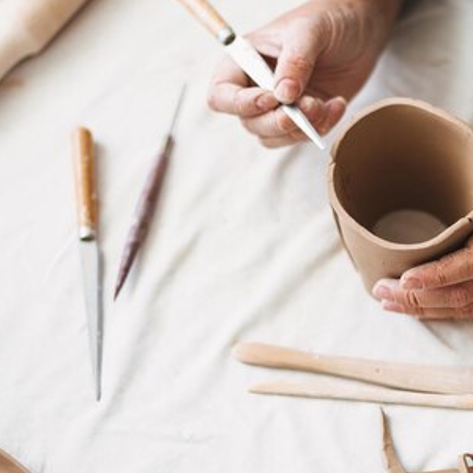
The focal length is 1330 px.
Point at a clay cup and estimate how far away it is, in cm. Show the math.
Position in the image: (407, 186)
Endpoints: (360, 276), (445, 112)
Size in the image = sqrt((445 - 360)**2 + (276 - 112)**2) = 185 px
Physical size ~ 11.2 cm
Depth = focal length * physical size / size in the image = 1330 * 11.2 / 185 = 80.5 cm
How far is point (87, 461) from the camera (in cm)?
81.0
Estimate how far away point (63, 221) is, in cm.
88.6
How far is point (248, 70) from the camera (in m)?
0.818
